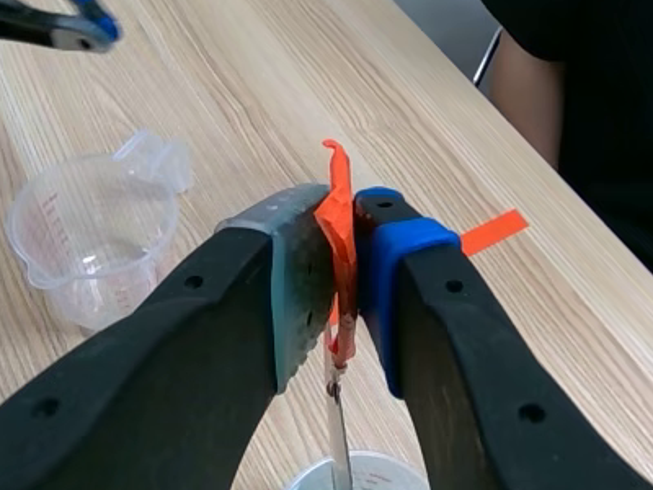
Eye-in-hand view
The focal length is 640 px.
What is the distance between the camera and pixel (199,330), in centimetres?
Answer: The depth is 8.4 centimetres.
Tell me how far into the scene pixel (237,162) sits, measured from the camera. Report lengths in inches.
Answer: It's roughly 21.2 inches from the lens.
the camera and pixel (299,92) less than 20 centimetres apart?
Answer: nope
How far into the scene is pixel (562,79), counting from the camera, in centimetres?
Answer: It's 67.3 centimetres away.
